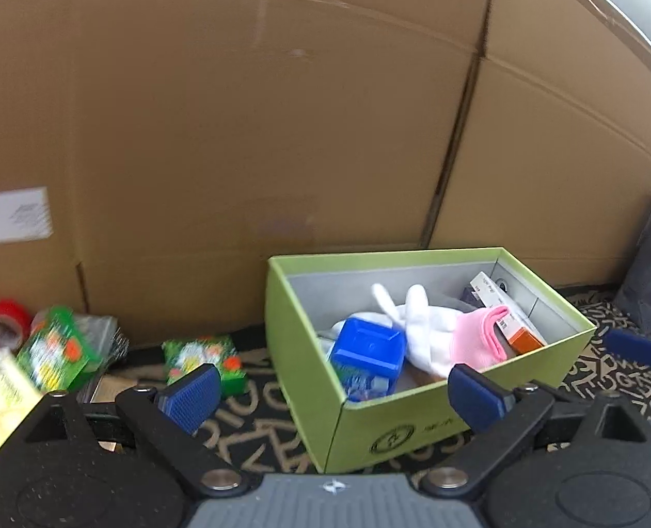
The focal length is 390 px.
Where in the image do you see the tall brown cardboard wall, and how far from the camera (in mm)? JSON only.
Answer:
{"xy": [247, 132], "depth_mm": 272}

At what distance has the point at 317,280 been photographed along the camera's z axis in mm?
340

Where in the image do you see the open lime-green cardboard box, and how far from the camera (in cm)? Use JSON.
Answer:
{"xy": [435, 423], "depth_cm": 24.8}

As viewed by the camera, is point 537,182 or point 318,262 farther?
point 537,182

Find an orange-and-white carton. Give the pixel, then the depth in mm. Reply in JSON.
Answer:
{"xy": [507, 317], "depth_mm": 324}

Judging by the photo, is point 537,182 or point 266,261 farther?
point 537,182

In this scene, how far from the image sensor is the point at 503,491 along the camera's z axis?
0.05 meters

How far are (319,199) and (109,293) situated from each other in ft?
0.65

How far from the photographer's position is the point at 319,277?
340 mm

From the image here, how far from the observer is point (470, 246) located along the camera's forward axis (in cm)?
41.9

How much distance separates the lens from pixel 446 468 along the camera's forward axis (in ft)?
0.20

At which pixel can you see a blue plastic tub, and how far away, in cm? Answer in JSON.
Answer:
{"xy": [368, 356], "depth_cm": 28.5}

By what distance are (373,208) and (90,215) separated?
0.25 m

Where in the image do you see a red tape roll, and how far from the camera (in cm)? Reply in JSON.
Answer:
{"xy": [4, 325], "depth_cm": 25.1}

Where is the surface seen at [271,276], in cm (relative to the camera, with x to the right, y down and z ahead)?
(-4.4, 1.0, 31.2)

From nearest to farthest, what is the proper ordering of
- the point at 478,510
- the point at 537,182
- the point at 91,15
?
the point at 478,510 < the point at 91,15 < the point at 537,182

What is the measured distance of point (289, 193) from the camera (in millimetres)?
312

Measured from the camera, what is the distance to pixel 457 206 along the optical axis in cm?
38.3

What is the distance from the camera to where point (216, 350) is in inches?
12.32

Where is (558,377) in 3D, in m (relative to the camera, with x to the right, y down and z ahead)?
(0.228, 0.110, 0.313)

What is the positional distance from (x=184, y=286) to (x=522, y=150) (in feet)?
1.23

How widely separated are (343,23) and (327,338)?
0.892 ft
